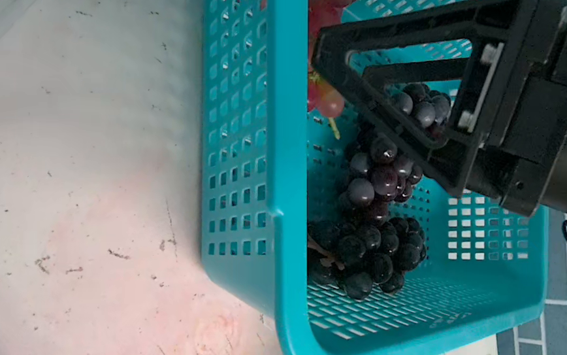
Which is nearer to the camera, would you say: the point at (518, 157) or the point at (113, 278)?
the point at (518, 157)
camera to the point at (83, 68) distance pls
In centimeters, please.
22.2 cm
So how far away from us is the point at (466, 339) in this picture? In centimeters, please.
24.7 cm
